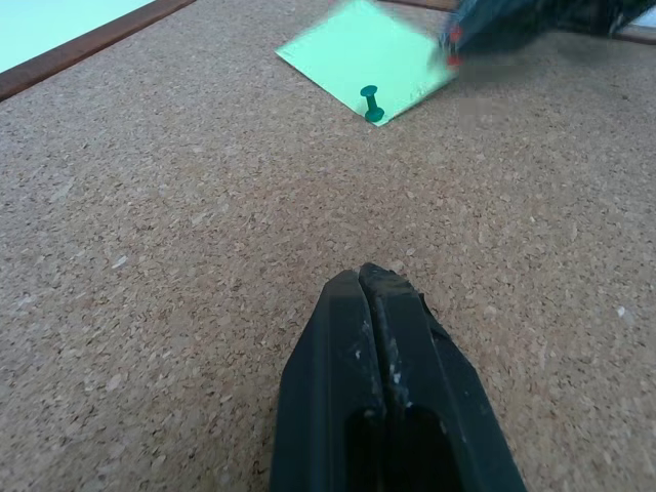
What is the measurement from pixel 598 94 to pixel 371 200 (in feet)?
0.410

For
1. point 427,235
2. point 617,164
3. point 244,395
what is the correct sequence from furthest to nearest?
point 617,164 > point 427,235 > point 244,395

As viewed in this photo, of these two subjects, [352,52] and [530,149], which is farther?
[352,52]

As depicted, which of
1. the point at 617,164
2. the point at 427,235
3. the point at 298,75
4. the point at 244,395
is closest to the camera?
the point at 244,395

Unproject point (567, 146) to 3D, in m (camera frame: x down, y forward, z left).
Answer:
(-0.039, 0.149, -0.091)

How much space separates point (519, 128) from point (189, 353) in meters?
0.143

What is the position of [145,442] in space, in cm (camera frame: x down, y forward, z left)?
(4.0, 8.2, 3.7)

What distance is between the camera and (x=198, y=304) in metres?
0.103

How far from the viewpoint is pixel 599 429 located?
0.083 metres

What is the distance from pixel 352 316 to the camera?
0.249 feet

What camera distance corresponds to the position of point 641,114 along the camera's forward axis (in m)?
0.163

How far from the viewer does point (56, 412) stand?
0.283ft

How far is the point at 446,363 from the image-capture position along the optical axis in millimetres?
68

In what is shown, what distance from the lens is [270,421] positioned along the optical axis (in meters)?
0.085

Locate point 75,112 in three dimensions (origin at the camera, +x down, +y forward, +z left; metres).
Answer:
(-0.057, 0.163, 0.103)

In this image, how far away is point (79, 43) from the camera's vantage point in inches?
7.96

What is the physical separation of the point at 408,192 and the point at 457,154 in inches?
1.16

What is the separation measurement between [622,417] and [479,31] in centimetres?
13.5

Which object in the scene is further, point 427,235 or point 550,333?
point 427,235

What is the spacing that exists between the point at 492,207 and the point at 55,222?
13.6cm

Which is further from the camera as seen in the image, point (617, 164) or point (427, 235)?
point (617, 164)

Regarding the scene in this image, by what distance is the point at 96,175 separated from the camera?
137mm

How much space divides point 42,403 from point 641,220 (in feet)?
0.558
